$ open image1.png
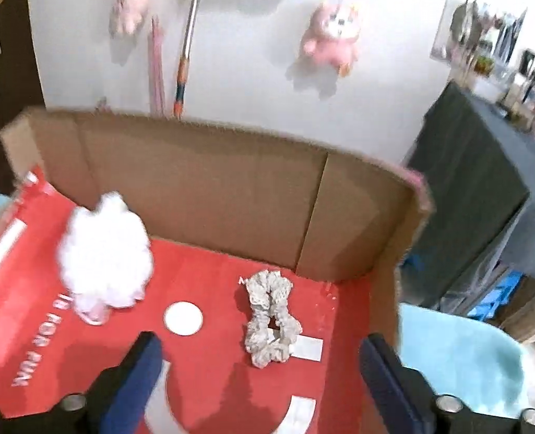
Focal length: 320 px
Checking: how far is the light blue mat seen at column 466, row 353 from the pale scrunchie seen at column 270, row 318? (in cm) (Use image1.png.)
Estimated: 20.8 centimeters.

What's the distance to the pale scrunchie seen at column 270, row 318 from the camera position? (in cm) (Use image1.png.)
That's 25.6 centimeters.

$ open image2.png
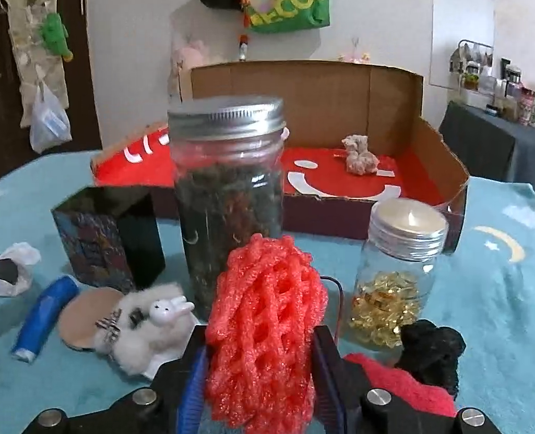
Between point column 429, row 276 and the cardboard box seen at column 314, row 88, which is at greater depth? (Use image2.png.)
I'd go with the cardboard box seen at column 314, row 88.

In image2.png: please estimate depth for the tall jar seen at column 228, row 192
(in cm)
14.6 centimeters.

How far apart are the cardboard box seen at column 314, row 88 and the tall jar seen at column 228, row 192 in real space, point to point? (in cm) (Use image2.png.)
Around 36.7 centimeters, point to point.

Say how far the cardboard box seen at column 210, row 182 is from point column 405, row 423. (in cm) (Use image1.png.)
Approximately 22.1 centimeters.

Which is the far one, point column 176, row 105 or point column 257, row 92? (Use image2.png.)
Point column 257, row 92 is the more distant one.

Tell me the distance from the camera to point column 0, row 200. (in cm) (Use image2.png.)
It's roughly 40.4 centimeters from the lens.

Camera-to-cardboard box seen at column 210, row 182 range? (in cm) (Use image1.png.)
Maybe 25.4 centimeters.

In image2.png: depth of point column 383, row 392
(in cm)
It's 7.2 centimeters away.

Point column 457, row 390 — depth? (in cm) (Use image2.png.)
It's roughly 12.6 centimeters from the lens.

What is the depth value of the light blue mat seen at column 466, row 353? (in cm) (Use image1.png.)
About 26.1 centimeters from the camera.

